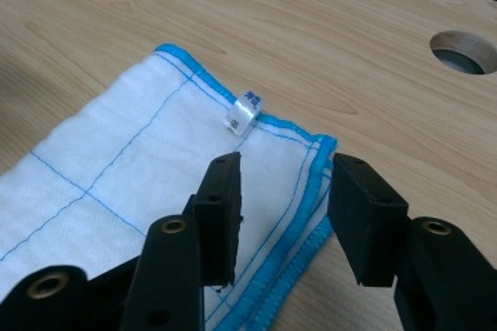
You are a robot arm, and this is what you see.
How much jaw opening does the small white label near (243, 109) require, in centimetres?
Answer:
1.3 centimetres
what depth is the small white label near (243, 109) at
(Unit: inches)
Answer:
6.1 inches
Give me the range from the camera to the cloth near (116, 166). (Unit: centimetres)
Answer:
14.7 centimetres
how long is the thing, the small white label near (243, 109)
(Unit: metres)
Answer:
0.024 metres
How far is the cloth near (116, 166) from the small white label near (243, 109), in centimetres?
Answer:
6.9 centimetres
